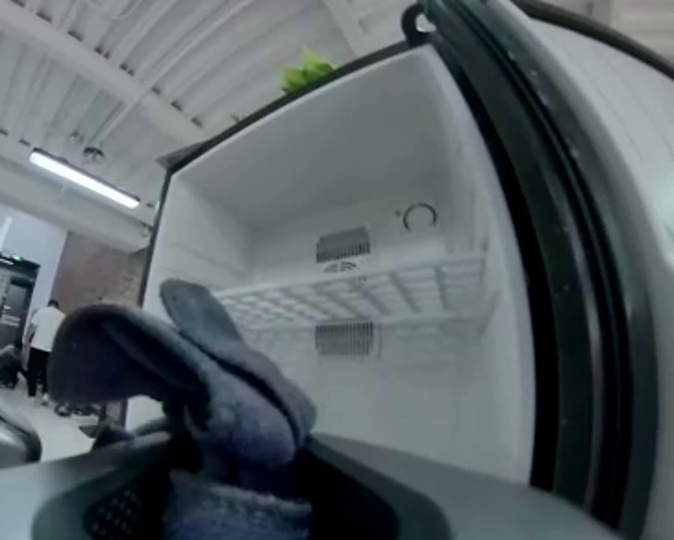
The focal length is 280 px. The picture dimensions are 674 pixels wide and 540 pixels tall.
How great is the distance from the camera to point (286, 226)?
1.608 ft

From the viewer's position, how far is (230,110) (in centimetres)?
202.5

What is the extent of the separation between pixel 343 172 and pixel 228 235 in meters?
0.212

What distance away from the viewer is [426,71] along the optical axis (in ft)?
0.806

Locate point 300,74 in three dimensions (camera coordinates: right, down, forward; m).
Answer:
(-0.040, -0.328, 0.427)

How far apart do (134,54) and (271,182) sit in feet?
6.828

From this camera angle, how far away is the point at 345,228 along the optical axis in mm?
449

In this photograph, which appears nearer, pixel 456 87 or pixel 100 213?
pixel 456 87

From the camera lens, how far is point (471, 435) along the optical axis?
283 mm

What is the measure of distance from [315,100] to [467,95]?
15.4cm

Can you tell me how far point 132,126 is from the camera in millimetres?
1864

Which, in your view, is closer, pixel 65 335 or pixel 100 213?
pixel 65 335

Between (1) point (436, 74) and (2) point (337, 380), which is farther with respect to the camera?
(2) point (337, 380)

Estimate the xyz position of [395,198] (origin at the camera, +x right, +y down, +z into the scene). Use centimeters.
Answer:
(8.8, -10.4, 42.7)

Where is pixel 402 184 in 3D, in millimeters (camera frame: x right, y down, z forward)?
(96, -121, 408)

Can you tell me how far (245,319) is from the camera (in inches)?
15.33

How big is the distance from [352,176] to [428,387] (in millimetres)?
288

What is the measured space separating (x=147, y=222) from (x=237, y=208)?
3523 millimetres

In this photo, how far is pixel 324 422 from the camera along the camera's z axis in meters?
0.353

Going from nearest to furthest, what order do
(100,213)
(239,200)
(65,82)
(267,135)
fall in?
(267,135)
(239,200)
(65,82)
(100,213)

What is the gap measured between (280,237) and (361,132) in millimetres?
234

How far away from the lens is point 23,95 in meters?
1.135

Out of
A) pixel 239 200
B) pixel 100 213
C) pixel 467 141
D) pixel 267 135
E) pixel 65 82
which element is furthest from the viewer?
pixel 100 213
